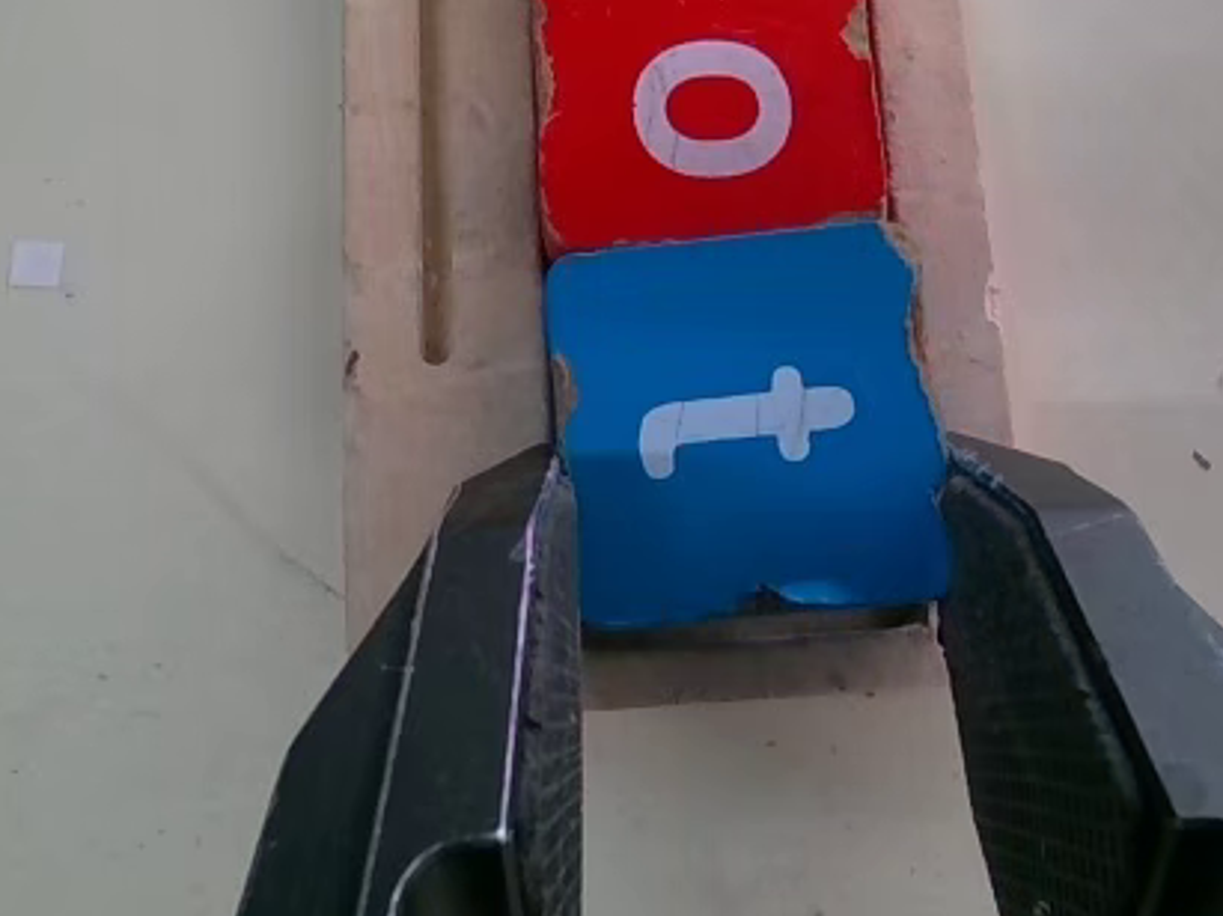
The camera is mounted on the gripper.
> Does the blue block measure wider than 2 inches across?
no
